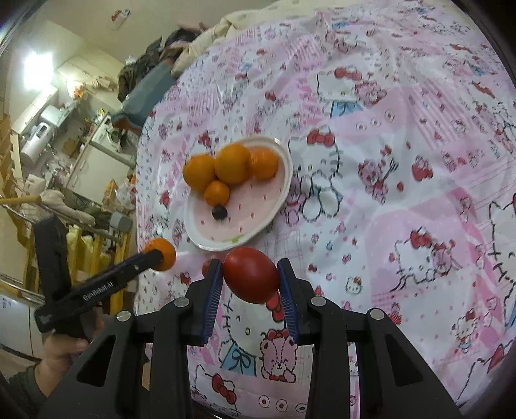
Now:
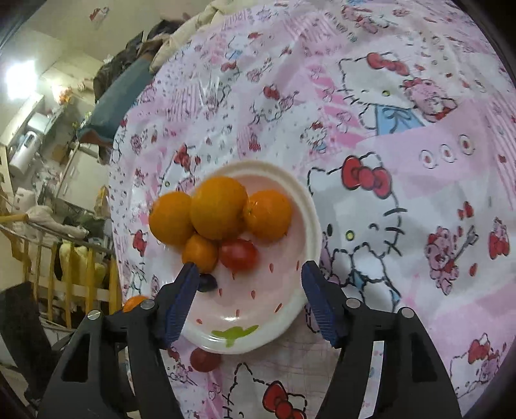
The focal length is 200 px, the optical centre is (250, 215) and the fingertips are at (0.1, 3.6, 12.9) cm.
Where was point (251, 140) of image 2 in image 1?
[255, 126]
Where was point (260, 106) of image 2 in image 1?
[262, 105]
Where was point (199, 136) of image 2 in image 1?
[217, 125]
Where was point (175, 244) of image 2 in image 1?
[199, 190]
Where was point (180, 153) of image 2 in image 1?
[203, 136]
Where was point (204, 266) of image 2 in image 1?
[220, 199]
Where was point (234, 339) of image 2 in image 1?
[238, 239]
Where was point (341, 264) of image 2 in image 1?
[305, 183]
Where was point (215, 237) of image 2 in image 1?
[229, 181]
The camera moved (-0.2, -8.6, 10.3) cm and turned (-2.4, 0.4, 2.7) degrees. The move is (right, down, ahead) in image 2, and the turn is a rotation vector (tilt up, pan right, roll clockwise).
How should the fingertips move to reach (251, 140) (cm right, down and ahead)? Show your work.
In image 1: (255, 126)
Lens distortion: too large to triangulate
Depth ≈ 22.4 cm
Right of the camera ≈ 0.1 cm
Down from the camera ≈ -8.9 cm
Offset = (right, down, depth) - fingertips = (0.1, -8.9, 22.4) - (0.1, 3.6, 12.9) = (0.0, -12.5, 9.5) cm
If I closed now, would that point be between the fingertips? no
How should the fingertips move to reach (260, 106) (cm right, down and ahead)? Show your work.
In image 1: (262, 105)
Lens distortion: too large to triangulate
Depth ≈ 21.9 cm
Right of the camera ≈ 1.2 cm
Down from the camera ≈ -13.3 cm
Offset = (right, down, depth) - fingertips = (1.2, -13.3, 21.9) - (0.1, 3.6, 12.9) = (1.1, -16.9, 9.0) cm
If I closed now, would that point be between the fingertips? no
